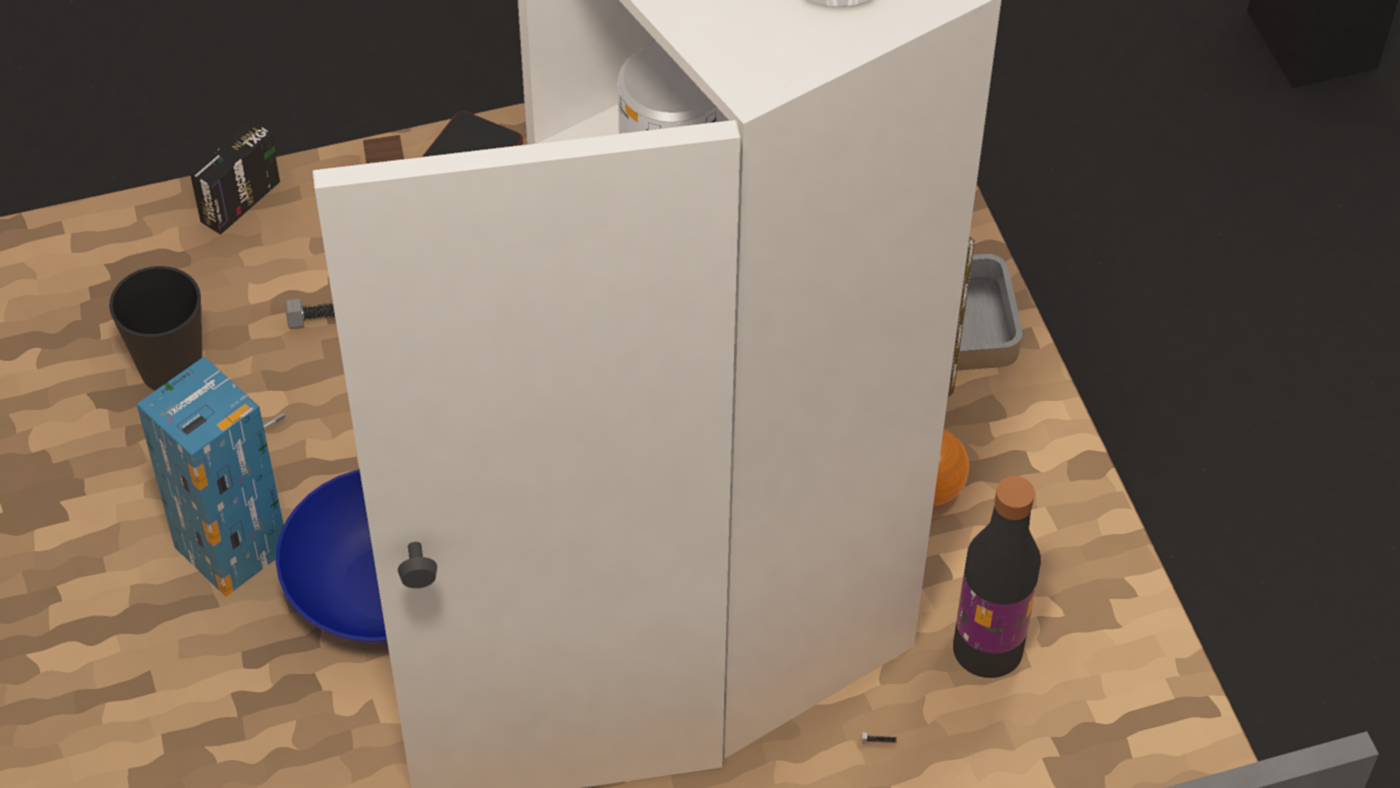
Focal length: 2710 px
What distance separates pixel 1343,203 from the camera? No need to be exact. roughly 373 cm
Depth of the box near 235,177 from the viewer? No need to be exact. roughly 253 cm
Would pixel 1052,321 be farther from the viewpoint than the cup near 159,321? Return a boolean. true
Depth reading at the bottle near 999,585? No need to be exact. roughly 216 cm
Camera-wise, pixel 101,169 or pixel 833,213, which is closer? pixel 833,213
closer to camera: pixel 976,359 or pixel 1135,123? pixel 976,359
